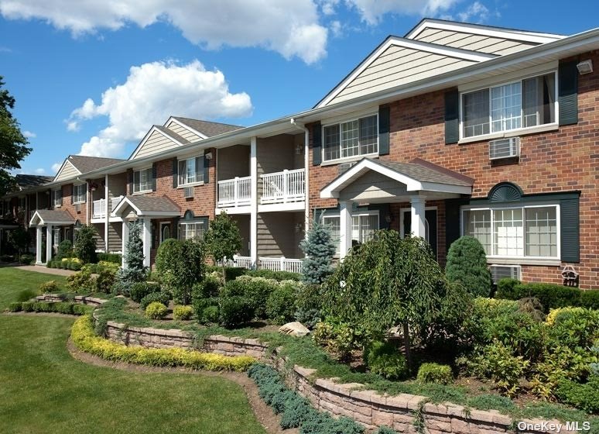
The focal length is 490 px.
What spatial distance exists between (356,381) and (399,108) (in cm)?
908

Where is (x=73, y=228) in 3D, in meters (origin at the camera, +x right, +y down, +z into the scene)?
(-15.73, 0.78, 34.22)

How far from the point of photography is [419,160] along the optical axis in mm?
13156

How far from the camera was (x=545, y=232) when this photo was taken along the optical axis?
10.9m

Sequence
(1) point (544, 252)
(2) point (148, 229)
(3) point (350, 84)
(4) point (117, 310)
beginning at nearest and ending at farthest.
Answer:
(1) point (544, 252)
(4) point (117, 310)
(3) point (350, 84)
(2) point (148, 229)

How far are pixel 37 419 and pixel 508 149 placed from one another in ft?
35.0

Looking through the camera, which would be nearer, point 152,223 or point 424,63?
point 424,63

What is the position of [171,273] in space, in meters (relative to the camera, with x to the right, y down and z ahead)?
(-3.52, 1.56, 13.49)

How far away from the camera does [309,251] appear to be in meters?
11.8

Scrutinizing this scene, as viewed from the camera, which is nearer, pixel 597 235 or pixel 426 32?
pixel 597 235

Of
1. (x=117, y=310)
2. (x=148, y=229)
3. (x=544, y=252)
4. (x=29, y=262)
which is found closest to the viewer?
(x=544, y=252)

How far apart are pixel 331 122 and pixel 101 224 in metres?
21.6

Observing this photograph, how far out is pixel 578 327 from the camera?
6191 millimetres

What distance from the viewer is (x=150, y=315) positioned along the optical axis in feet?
40.7

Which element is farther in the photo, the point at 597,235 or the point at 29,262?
the point at 29,262

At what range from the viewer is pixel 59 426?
7.30m

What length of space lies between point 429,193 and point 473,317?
5076mm

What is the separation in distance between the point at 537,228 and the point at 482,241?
133cm

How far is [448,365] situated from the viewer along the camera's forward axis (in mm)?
7008

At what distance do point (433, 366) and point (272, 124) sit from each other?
12.1 m

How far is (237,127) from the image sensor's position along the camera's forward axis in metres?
27.3

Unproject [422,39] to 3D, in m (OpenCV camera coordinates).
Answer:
(4.17, -5.98, 16.58)

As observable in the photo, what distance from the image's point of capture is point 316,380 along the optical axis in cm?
692
